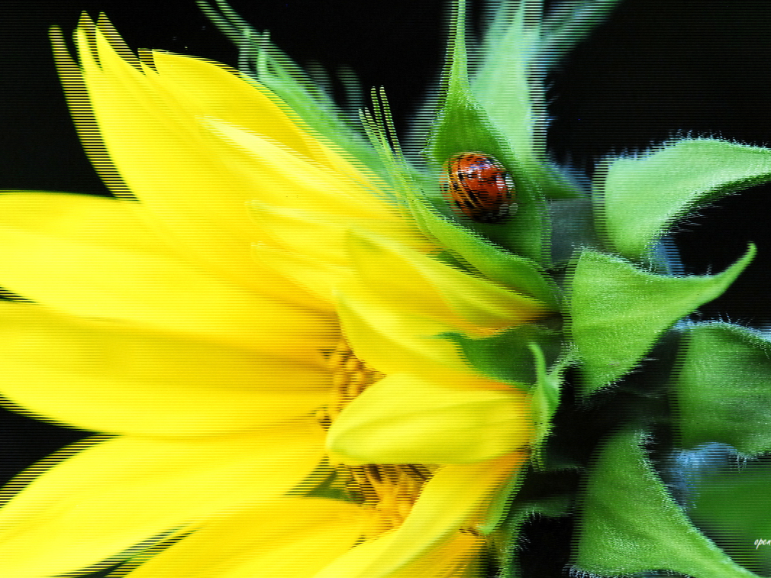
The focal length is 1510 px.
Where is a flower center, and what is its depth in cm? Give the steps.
Location: (372, 476)
Endpoints: (334, 349), (398, 525)
Size in the image = √((398 − 334)² + (525 − 349)²) = 187 px
Actual size ≈ 1.6 cm
Distance = focal length × actual size / size in the image = 1510 × 1.6 / 187 = 12.9 cm
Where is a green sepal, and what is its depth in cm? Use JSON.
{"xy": [486, 140], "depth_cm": 11.8}
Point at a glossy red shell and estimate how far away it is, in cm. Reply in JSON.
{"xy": [479, 187], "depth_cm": 11.5}
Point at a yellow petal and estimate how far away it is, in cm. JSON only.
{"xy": [114, 370], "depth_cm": 13.6}
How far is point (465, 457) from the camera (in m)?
0.112
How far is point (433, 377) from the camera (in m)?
0.113
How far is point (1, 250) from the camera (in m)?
0.135
